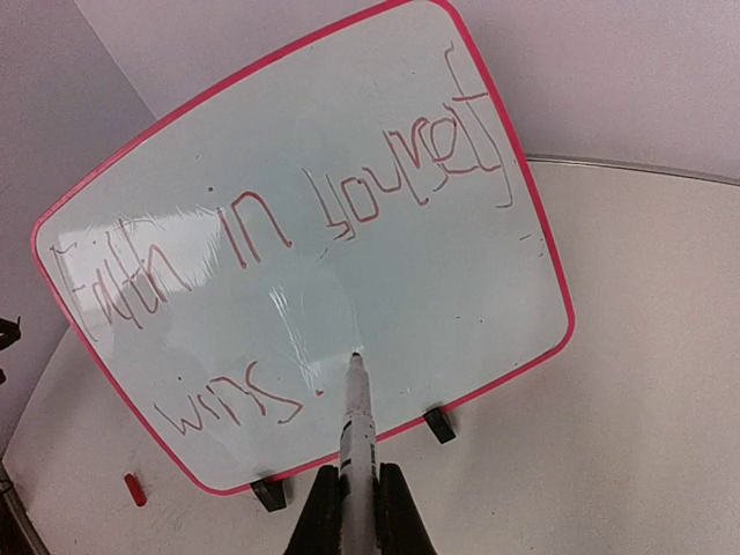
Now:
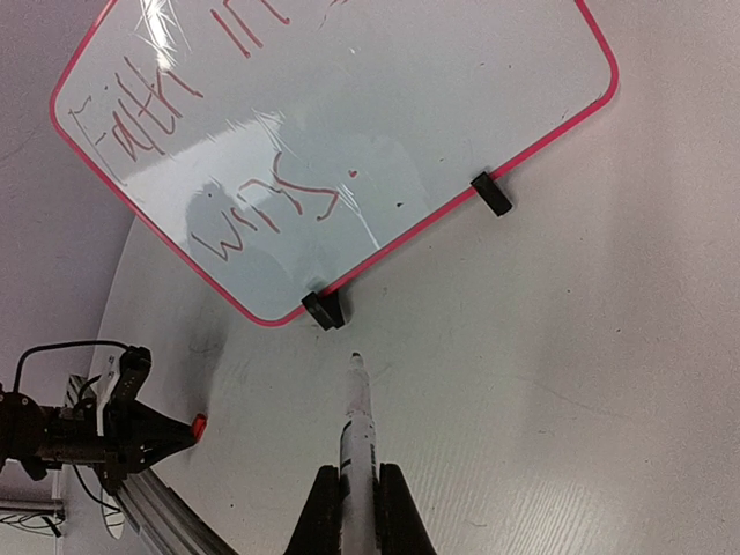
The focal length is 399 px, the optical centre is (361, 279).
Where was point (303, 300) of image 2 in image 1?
[251, 483]
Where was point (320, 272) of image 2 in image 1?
[272, 463]
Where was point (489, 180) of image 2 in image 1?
[439, 414]
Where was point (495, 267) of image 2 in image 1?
[431, 484]
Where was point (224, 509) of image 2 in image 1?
out of view
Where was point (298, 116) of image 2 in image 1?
[280, 334]
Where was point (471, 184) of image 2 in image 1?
[423, 415]
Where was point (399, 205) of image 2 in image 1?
hidden
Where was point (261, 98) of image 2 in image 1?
[248, 310]
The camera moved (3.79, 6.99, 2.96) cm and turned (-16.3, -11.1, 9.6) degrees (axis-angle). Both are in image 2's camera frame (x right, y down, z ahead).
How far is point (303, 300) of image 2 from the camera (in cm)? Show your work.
Match in image 1: (251, 483)
Lens distortion: too large to triangulate
Depth by eye ≈ 31.1 cm
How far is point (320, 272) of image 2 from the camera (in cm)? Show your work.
Match in image 1: (272, 463)
Lens distortion: too large to triangulate
Depth by eye ≈ 30.5 cm
